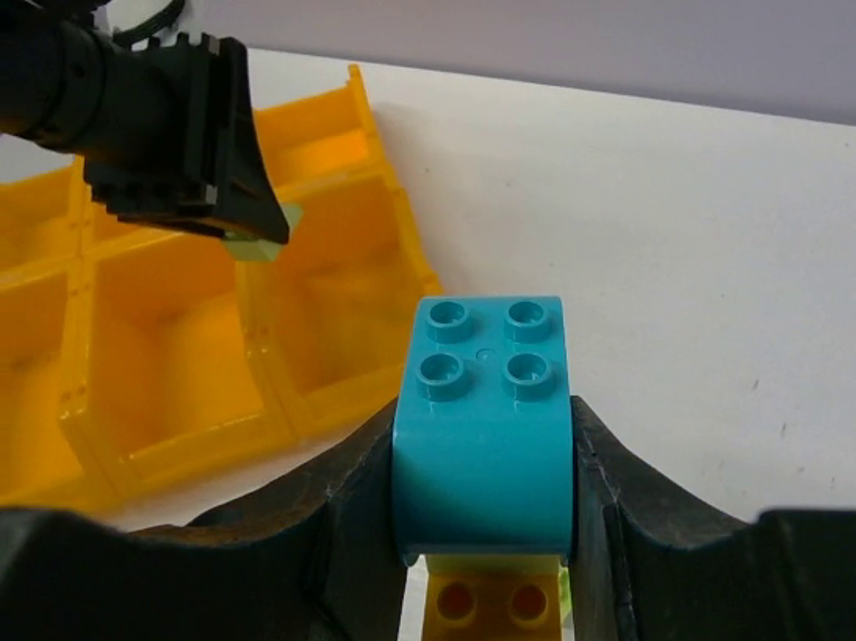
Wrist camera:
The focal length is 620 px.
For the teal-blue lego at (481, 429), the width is 3.3 cm.
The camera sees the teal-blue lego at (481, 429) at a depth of 10.7 cm.
